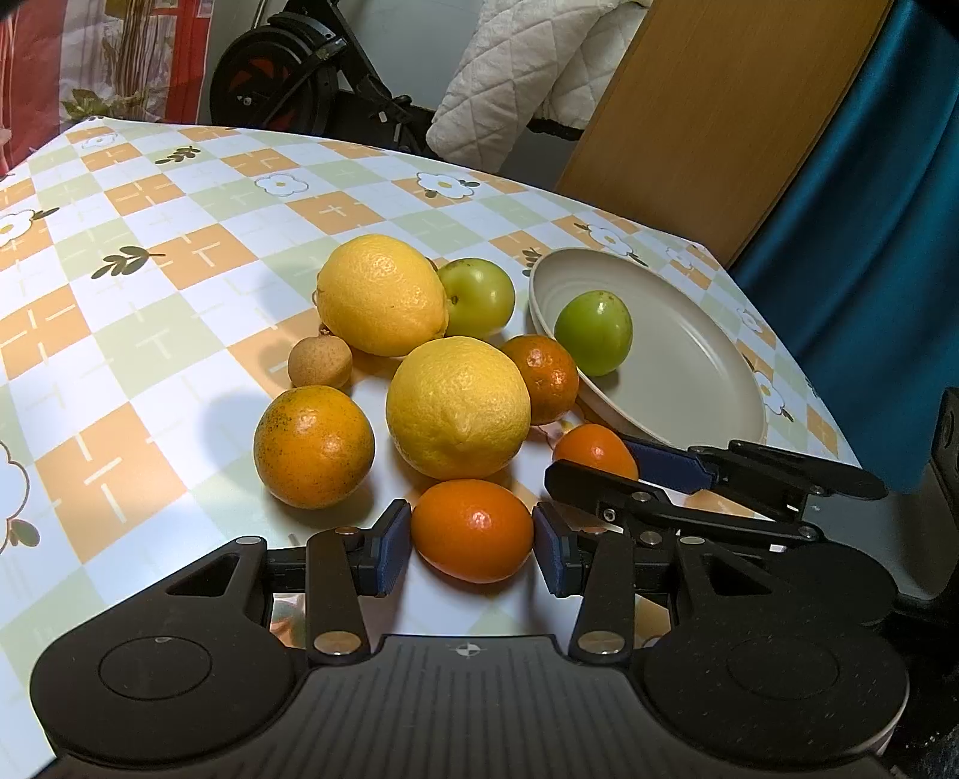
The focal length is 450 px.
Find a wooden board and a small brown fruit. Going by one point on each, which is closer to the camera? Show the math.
Wooden board: pixel (720, 108), depth ≈ 46.7 cm
Small brown fruit: pixel (319, 363), depth ≈ 18.1 cm
Comparison: 18.1 < 46.7
Closer to the camera: small brown fruit
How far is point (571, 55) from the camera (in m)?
0.588
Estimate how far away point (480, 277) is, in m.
0.224
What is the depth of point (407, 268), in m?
0.194
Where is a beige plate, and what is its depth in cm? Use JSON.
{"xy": [690, 372], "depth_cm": 30.9}
